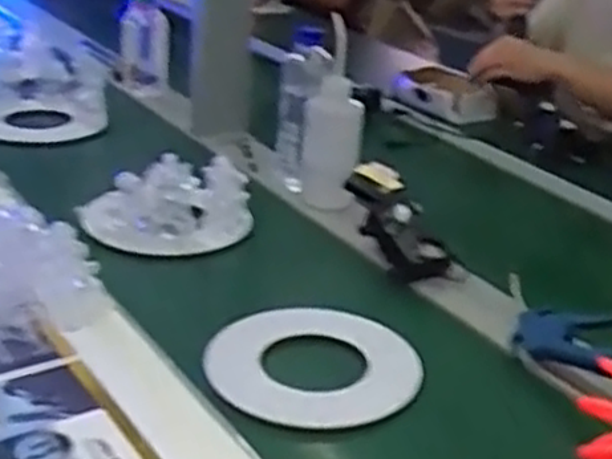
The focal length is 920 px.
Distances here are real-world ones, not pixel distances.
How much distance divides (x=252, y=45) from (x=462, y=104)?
40.8 cm

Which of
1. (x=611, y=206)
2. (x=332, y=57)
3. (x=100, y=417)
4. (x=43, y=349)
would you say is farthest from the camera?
(x=611, y=206)

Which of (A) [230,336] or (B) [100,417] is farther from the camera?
(A) [230,336]

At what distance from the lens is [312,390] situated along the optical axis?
0.84 metres

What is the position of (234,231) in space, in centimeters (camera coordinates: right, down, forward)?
(-8.6, 0.2, 113.5)

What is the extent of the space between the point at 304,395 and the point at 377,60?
1770mm

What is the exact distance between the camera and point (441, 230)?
58.27 inches

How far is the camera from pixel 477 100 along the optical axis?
1.60 m

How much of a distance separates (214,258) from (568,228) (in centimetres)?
63.4

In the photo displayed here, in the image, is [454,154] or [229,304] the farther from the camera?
[454,154]

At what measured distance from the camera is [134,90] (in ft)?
5.44

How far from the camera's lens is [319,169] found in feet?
4.06

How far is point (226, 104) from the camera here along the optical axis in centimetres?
183.5

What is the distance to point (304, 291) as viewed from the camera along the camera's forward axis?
3.507 ft

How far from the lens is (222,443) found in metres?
0.75

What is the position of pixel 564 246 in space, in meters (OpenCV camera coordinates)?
(0.413, 0.027, 1.449)

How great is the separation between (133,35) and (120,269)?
0.70m

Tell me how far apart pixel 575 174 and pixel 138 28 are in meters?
0.79

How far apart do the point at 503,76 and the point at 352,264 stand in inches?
26.08

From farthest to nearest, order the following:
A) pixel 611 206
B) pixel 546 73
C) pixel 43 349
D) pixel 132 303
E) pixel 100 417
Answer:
pixel 546 73 → pixel 611 206 → pixel 132 303 → pixel 43 349 → pixel 100 417

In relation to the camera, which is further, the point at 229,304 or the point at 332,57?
the point at 332,57

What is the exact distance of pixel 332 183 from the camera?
1230 mm

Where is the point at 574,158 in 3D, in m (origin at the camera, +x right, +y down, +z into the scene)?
(0.436, -0.116, 1.475)
